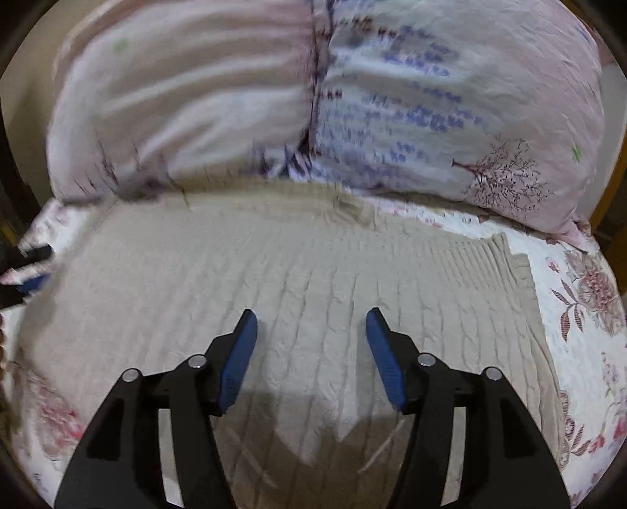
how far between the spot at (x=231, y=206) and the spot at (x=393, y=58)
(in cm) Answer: 20.8cm
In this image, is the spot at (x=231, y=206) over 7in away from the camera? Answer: yes
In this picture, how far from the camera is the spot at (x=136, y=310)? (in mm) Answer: 126mm
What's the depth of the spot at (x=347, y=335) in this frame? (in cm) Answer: 12.3cm
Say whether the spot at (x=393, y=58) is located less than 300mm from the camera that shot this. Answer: yes
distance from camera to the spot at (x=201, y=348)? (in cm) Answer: 11.2cm
